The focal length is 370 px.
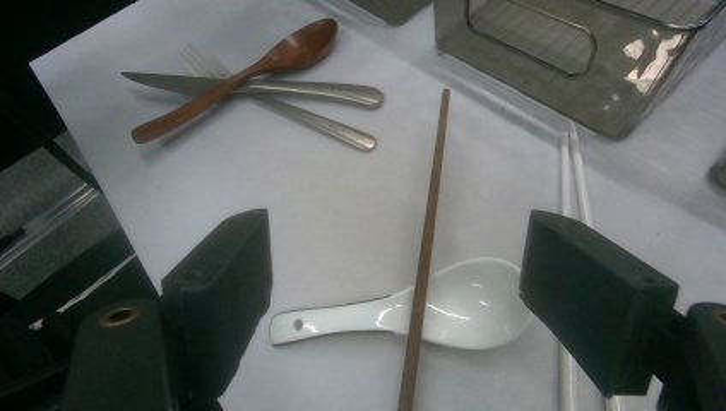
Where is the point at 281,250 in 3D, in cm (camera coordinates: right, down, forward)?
(-5.0, 2.8, 22.9)

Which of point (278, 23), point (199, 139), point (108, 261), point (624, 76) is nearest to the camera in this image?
point (624, 76)

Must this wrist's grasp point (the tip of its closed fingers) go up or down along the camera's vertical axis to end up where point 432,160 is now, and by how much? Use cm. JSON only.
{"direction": "up", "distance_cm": 3.6}

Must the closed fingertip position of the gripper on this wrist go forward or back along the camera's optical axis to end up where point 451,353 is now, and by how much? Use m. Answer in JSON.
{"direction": "forward", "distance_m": 0.071}

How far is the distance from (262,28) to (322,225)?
221 mm

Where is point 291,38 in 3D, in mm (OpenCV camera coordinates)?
(-57, -136, 301)

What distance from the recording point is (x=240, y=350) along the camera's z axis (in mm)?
75

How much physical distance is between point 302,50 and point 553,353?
0.880 feet

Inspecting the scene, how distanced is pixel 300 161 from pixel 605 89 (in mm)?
187

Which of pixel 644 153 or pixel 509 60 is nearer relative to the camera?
pixel 644 153

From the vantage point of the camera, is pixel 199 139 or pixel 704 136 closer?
pixel 704 136

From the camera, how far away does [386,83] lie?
0.923 ft

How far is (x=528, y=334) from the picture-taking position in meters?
0.181

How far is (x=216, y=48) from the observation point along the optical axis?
1.123 ft

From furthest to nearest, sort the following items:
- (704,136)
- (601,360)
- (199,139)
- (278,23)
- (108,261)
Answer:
1. (108,261)
2. (278,23)
3. (199,139)
4. (704,136)
5. (601,360)

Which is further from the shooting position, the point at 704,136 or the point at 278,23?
the point at 278,23

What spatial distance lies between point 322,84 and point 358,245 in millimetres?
136

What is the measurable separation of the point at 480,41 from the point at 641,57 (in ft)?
0.322

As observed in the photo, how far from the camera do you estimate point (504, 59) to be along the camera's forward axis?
0.787 feet

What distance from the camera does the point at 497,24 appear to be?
0.228m

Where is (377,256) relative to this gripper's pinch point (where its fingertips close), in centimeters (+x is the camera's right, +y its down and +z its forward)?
(0.0, 2.2, 10.3)

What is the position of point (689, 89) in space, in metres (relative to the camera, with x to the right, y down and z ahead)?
(0.202, -0.072, 0.229)

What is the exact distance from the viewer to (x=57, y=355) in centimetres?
26.0

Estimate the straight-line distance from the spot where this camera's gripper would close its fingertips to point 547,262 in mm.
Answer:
43

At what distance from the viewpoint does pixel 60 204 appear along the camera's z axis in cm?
124.2

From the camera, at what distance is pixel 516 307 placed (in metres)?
0.169

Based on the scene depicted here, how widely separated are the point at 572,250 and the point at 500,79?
20.7 cm
